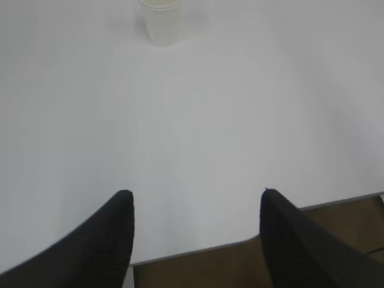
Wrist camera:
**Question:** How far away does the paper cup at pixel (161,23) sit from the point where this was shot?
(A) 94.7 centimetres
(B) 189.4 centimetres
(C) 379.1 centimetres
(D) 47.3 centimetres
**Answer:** (D)

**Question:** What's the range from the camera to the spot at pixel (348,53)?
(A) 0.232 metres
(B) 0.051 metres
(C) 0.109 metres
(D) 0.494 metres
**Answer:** (D)

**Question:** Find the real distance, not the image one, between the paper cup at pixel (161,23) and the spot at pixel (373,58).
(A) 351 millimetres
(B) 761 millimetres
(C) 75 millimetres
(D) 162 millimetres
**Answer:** (A)

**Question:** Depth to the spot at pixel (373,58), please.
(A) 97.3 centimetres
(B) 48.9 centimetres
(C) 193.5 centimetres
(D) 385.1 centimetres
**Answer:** (B)

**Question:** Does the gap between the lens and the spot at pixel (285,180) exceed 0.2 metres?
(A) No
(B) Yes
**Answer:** (B)

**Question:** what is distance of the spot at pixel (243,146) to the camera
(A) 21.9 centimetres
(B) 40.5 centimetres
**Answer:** (B)

